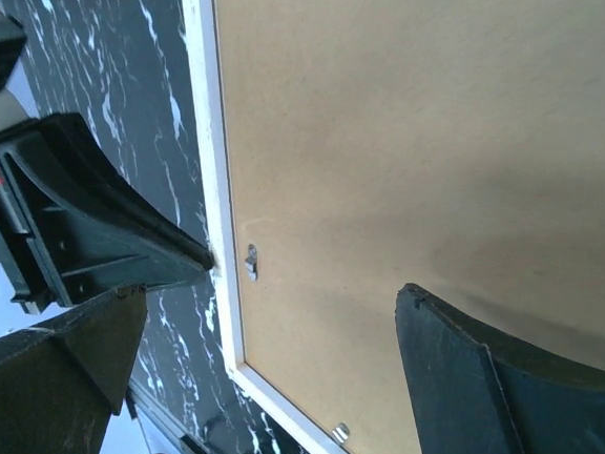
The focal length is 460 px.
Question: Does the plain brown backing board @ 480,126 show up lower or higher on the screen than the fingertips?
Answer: The plain brown backing board @ 480,126 is higher in the camera image.

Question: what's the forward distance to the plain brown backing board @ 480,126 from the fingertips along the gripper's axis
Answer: It's 3.6 centimeters.

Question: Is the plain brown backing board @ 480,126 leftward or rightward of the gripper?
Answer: That's right.

